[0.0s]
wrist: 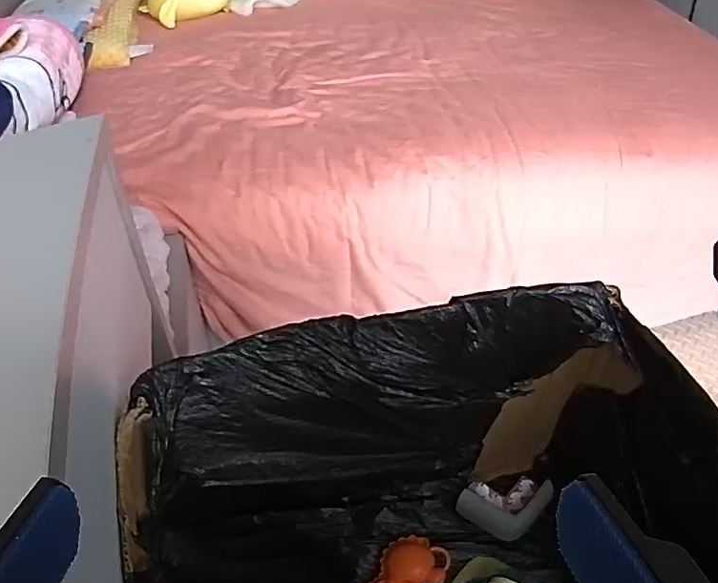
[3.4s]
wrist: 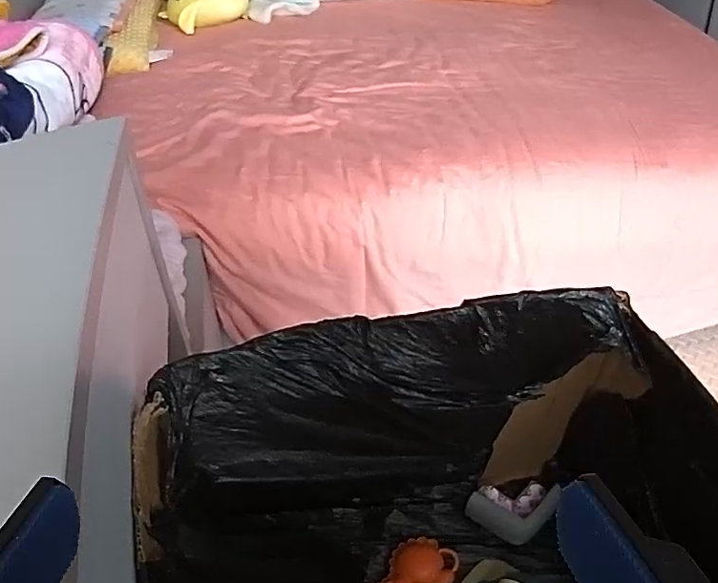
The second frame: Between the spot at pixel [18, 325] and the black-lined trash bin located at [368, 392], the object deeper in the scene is the black-lined trash bin located at [368, 392].
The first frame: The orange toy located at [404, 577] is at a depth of 40.5 cm.
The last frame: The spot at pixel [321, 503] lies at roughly 41.3 cm from the camera.
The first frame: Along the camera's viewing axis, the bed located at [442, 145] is 86.8 cm out.
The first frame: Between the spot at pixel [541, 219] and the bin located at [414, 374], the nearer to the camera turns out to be the bin located at [414, 374].
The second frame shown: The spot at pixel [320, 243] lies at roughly 83.0 cm from the camera.
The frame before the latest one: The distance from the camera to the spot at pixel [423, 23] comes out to 124.0 cm.
